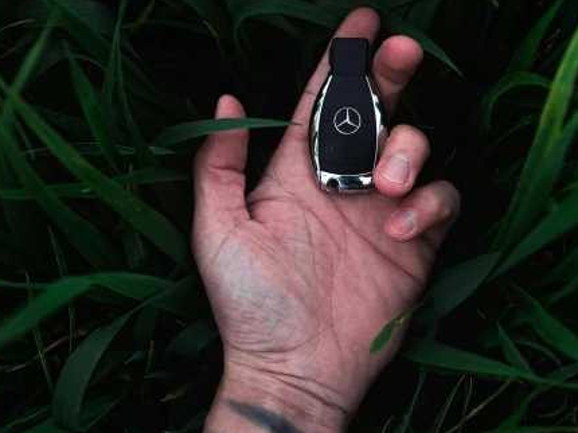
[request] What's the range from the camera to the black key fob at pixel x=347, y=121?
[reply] About 413 millimetres
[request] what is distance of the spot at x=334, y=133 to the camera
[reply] About 413 millimetres
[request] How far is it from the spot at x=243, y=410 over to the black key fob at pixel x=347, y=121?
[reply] About 149 millimetres
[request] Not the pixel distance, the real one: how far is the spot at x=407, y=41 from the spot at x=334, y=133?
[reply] About 57 millimetres
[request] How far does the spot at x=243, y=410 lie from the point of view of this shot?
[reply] About 412 millimetres
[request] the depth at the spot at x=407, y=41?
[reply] About 412 millimetres
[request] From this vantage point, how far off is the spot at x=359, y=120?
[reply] About 413 millimetres
